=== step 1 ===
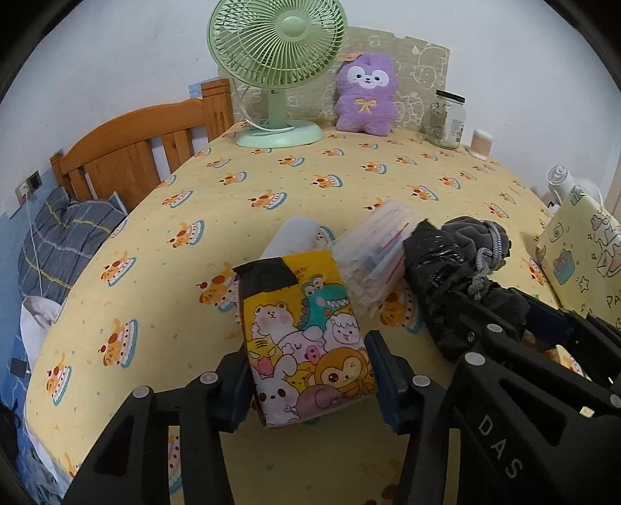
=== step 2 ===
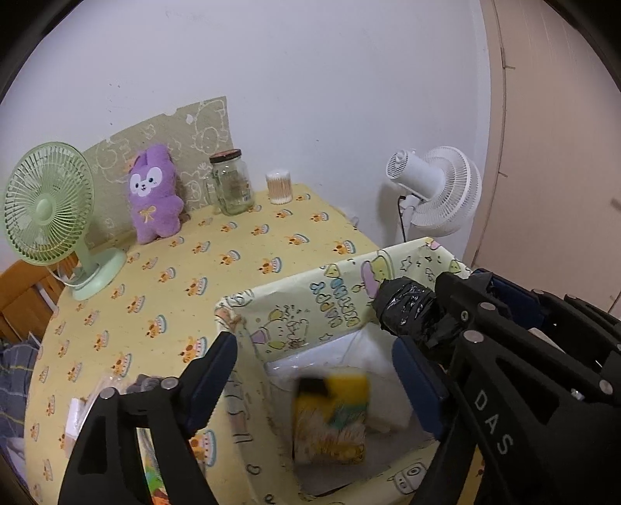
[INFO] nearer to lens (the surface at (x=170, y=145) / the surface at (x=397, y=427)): the surface at (x=397, y=427)
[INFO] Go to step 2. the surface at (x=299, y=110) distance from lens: 518 millimeters
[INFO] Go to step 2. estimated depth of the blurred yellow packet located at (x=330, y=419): 136 millimeters
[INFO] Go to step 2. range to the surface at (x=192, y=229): 479 millimeters
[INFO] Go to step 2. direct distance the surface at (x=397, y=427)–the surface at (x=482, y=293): 126 millimeters
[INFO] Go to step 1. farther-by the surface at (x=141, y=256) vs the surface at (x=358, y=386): 88 millimeters
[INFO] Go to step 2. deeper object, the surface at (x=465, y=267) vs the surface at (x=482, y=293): the surface at (x=465, y=267)
